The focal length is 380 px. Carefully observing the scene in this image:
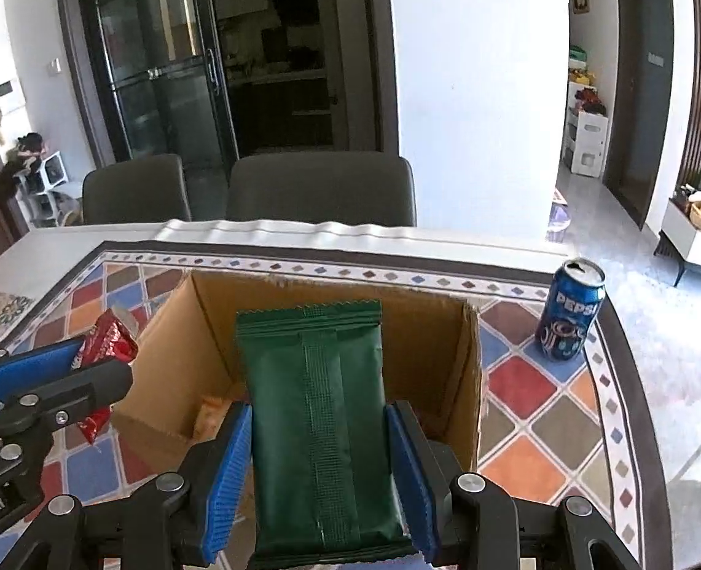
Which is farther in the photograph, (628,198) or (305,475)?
(628,198)

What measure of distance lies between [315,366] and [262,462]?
3.5 centimetres

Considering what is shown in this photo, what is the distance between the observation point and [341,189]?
2.246 ft

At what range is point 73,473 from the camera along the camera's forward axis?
28.8 centimetres

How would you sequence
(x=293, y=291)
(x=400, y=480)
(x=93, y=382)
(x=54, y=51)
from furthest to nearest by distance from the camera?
(x=54, y=51), (x=293, y=291), (x=93, y=382), (x=400, y=480)

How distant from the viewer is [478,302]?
1.588ft

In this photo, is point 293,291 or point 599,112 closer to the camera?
point 293,291

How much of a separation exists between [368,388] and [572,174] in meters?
3.635

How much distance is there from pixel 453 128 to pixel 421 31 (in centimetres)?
35.9

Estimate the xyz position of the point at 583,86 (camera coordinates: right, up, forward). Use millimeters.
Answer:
(2201, 1865, 2682)

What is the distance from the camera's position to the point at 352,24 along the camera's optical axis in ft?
3.964

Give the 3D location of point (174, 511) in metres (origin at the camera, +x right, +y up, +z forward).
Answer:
(-0.035, -0.046, 0.061)

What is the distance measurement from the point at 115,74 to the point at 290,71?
76.11 inches

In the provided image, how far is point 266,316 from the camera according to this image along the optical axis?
4.96 inches

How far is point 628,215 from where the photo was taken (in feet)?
7.602

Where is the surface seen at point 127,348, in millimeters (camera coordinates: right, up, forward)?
(-91, -25, 134)

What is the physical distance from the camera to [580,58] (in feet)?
9.071

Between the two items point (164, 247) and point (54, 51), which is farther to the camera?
point (54, 51)

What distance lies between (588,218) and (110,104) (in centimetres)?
300.6

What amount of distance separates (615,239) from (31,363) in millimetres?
2727

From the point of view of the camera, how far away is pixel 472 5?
36.63 inches

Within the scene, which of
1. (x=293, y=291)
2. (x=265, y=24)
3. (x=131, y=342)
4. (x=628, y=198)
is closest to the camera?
(x=131, y=342)

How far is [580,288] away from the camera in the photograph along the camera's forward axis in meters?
0.335
